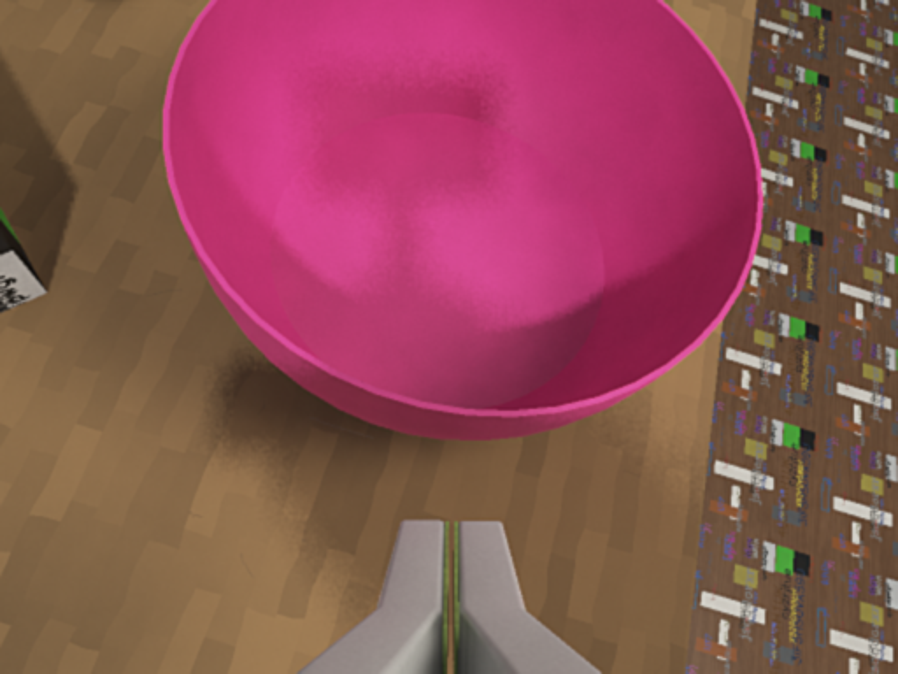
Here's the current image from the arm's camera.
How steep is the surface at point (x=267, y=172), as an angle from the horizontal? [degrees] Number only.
56
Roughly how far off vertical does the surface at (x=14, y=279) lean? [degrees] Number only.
0
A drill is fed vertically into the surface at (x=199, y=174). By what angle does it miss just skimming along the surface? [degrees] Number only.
11
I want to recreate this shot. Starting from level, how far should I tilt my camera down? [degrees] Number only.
66
